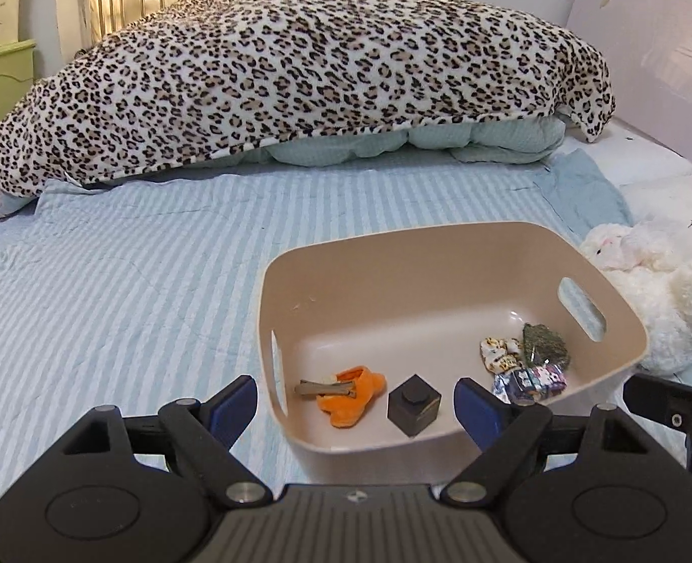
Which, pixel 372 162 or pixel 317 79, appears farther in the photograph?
pixel 372 162

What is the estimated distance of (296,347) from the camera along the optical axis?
37.3cm

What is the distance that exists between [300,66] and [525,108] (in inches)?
17.78

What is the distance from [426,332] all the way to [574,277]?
6.67 inches

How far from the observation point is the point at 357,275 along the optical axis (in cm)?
36.2

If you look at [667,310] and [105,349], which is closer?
[667,310]

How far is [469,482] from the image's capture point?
6.1cm

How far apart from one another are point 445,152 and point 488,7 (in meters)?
0.367

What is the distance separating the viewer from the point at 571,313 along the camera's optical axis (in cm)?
33.7

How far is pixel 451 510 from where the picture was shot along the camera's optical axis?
0.176 feet

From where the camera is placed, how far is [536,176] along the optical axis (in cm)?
71.8

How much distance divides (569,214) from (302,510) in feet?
2.371

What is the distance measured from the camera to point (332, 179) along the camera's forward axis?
2.315 feet

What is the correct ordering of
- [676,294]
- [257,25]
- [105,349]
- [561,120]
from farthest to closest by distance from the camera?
[561,120] → [257,25] → [105,349] → [676,294]

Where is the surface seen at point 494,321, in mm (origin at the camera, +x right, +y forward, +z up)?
(170, 407, -45)

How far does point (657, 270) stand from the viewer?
0.329m

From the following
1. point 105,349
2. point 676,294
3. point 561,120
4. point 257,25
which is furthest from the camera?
point 561,120

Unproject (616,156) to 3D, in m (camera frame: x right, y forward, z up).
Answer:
(0.630, 0.680, 0.300)

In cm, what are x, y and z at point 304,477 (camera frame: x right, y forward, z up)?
(-3.5, 27.5, -15.9)

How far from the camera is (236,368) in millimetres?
363

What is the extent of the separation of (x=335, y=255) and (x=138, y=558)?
315 millimetres

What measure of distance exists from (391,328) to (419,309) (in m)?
0.037

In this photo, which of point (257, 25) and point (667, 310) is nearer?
point (667, 310)
